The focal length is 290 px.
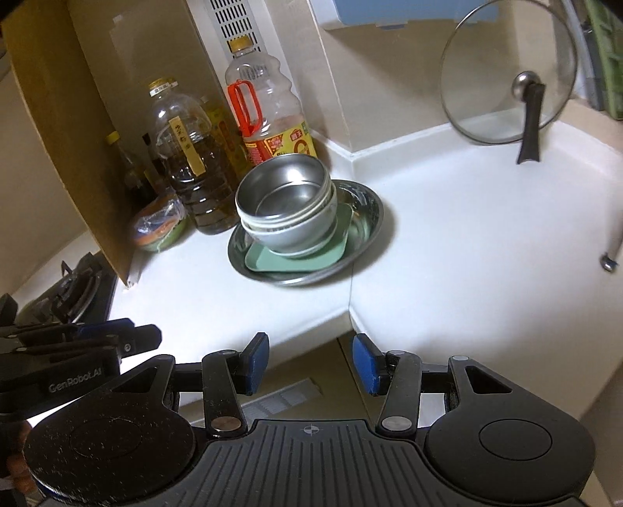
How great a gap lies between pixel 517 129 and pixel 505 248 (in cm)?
38.0

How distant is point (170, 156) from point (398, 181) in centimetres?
37.7

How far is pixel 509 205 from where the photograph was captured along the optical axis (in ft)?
1.142

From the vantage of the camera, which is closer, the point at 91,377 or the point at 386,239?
the point at 91,377

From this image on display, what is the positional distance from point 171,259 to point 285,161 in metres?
0.283

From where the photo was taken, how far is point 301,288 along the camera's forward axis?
0.352 meters

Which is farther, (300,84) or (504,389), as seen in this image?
(300,84)

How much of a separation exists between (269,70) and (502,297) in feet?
1.501

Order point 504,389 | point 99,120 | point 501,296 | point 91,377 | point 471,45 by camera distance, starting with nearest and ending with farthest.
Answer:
point 504,389 < point 91,377 < point 501,296 < point 471,45 < point 99,120

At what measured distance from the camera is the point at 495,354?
226mm

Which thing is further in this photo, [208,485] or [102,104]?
[102,104]

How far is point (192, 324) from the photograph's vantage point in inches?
14.33

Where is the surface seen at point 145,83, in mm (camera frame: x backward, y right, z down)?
(-516, -401, -454)

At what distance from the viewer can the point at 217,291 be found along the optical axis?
394 millimetres

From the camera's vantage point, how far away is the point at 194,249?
0.488 m

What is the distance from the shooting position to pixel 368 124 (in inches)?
16.47

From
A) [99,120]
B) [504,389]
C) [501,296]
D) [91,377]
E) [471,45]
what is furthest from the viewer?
[99,120]

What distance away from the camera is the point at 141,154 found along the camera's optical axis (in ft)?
1.914

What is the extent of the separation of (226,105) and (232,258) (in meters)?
0.406

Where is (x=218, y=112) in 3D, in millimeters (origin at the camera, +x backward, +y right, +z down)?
(-571, -209, -360)

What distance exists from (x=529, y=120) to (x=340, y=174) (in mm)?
369

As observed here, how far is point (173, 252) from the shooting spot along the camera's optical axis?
1.659 ft

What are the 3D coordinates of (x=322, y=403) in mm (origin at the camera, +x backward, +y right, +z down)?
(-496, 23, 243)
